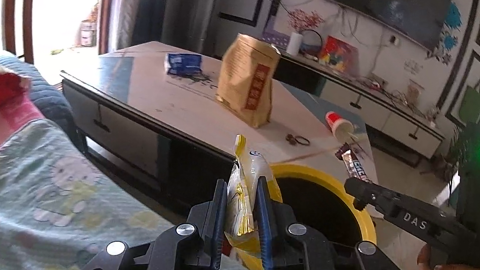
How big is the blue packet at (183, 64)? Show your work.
Real size ≈ 15.7 cm
Endpoints: (164, 64), (201, 64)
Size in pixels = 201 − 164 = 37 px
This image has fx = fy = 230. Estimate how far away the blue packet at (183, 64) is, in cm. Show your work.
Depth = focal length × real size / size in pixels = 230 × 15.7 / 37 = 97.6 cm
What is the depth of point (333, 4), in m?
1.70
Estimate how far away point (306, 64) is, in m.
1.71
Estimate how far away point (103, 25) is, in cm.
148.3
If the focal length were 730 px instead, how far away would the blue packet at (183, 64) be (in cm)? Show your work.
Depth = focal length × real size / size in pixels = 730 × 15.7 / 37 = 309.8 cm
